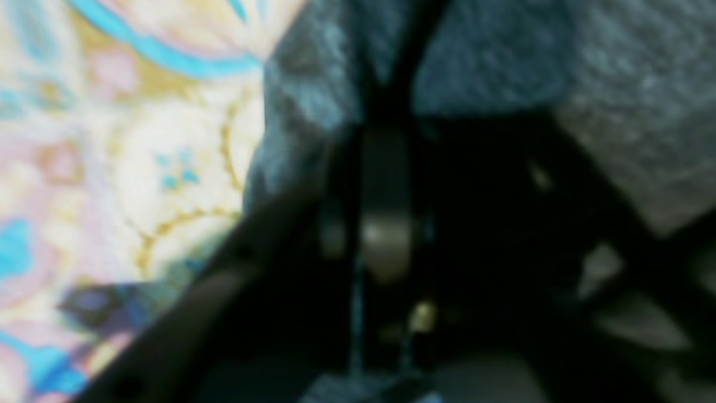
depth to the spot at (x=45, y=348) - 16.1 cm
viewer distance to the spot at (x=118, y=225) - 15.4 cm
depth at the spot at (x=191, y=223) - 15.3 cm
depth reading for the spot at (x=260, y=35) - 14.3 cm
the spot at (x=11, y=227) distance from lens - 15.5 cm
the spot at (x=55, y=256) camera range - 15.6 cm
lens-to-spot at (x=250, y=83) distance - 14.5 cm
